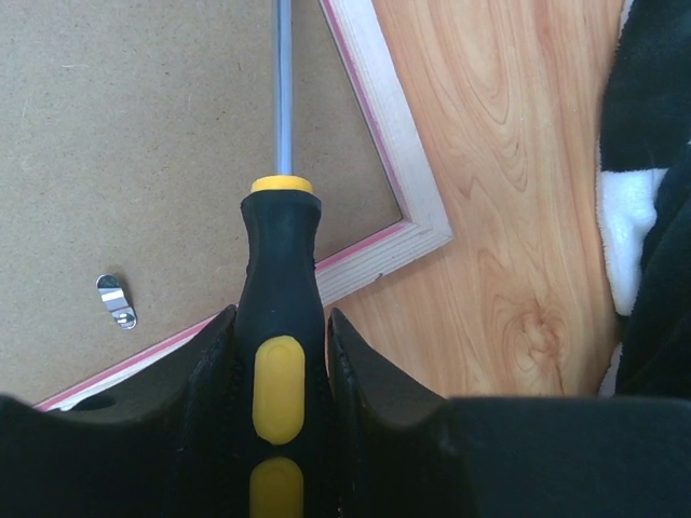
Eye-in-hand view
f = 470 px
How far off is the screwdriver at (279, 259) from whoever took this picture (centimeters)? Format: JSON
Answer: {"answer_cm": 12.1}
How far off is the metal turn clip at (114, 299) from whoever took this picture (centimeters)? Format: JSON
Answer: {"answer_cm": 16.1}
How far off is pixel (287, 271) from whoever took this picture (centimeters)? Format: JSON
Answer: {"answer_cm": 12.0}
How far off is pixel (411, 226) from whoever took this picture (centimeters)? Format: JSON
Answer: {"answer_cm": 18.5}
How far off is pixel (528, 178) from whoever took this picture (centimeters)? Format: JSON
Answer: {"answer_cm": 21.4}
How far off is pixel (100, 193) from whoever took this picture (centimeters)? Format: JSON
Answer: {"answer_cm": 15.3}
